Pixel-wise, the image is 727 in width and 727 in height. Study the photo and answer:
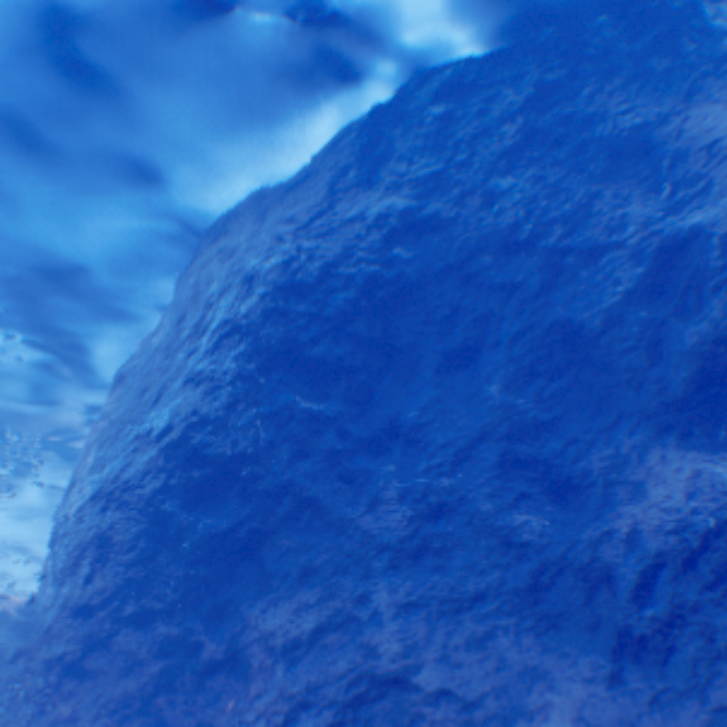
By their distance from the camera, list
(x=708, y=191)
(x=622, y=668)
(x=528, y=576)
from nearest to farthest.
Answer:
(x=622, y=668)
(x=528, y=576)
(x=708, y=191)

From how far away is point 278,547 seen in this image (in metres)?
8.54

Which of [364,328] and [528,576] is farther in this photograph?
[364,328]

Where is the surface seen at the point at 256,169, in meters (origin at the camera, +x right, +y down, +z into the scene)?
(-1.51, -2.49, 10.86)

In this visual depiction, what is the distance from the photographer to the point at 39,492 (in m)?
17.5

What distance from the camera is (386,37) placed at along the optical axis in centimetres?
973

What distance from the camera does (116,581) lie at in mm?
8470

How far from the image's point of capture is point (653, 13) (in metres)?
10.2

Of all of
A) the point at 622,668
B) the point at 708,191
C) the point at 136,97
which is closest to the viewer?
the point at 622,668

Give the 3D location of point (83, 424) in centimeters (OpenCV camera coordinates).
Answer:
(-583, 128, 1530)

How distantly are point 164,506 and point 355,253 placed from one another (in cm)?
369

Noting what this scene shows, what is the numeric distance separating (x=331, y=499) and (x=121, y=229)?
529cm

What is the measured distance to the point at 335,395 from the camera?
30.3 ft

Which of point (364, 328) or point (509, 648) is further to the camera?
point (364, 328)

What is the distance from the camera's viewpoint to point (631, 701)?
702 cm

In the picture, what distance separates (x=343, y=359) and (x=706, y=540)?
4.19 meters

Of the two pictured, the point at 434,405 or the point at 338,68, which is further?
the point at 338,68

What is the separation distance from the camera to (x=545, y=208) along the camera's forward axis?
9.55 metres

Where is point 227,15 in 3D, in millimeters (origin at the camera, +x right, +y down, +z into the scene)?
(-1559, -3656, 9050)

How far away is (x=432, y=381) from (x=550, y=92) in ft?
11.6

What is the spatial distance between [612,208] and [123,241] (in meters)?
6.49

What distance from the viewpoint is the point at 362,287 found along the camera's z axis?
9.37m

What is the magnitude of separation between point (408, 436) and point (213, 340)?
8.49ft
